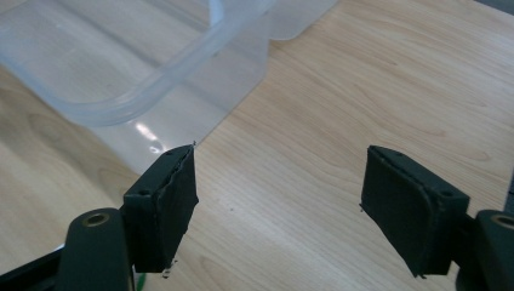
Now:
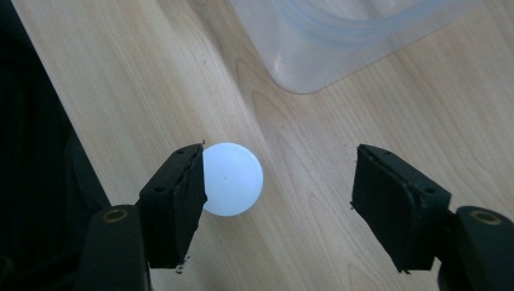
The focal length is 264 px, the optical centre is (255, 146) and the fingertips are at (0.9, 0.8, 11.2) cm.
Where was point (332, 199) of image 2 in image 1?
[229, 257]
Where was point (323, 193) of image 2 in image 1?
[215, 253]
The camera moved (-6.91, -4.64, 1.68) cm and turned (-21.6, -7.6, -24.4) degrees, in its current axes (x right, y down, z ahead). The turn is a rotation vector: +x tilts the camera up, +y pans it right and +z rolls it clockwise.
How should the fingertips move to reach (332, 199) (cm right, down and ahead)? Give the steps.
Same point in image 1: (229, 257)
Lens distortion: small
Without the rotation = (229, 257) rotated by (21.6, 7.6, 24.4) degrees = (244, 142)
Disparity in x = 244 − 332 = -88 px
Pixels from centre = 244 − 255 = -11 px
Depth = (focal length × move right − pixels from centre × move ahead) / disparity = (264 × (-6.91) − (-11) × 1.68) / (-88) = (-1824.24 − (-18.48)) / (-88) = -1805.76 / (-88) = 20.5 cm
Right of the camera = (x − centre x) × depth / focal length = (332 − 255) × 20.5 / 264 = 6.0 cm
Down from the camera = (y − centre y) × depth / focal length = (199 − 146) × 20.5 / 264 = 4.1 cm
Offset = (right, down, depth) − fingertips = (6.0, 4.1, 20.5) − (0.9, 0.8, 11.2) = (5.1, 3.3, 9.3) cm
Is that point where the fingertips would close? no
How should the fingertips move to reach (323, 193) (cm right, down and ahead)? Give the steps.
Same point in image 1: (215, 253)
Lens distortion: small
Without the rotation = (215, 253) rotated by (21.6, 7.6, 24.4) degrees = (234, 133)
Disparity in x = 234 − 323 = -89 px
Pixels from centre = 234 − 255 = -21 px
Depth = (focal length × move right − pixels from centre × move ahead) / disparity = (264 × (-6.91) − (-21) × 1.68) / (-89) = (-1824.24 − (-35.28)) / (-89) = -1788.96 / (-89) = 20.1 cm
Right of the camera = (x − centre x) × depth / focal length = (323 − 255) × 20.1 / 264 = 5.2 cm
Down from the camera = (y − centre y) × depth / focal length = (193 − 146) × 20.1 / 264 = 3.6 cm
Offset = (right, down, depth) − fingertips = (5.2, 3.6, 20.1) − (0.9, 0.8, 11.2) = (4.3, 2.8, 8.9) cm
Is that point where the fingertips would close? no
